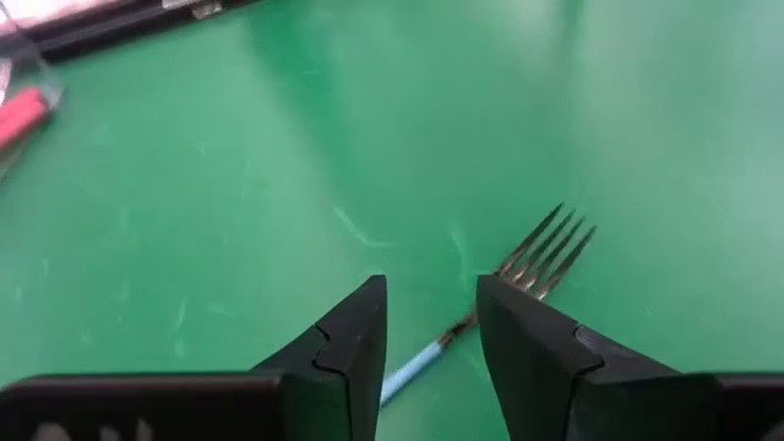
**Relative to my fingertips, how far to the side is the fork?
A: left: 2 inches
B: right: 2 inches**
B: right: 2 inches

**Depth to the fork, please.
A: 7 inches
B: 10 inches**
A: 7 inches

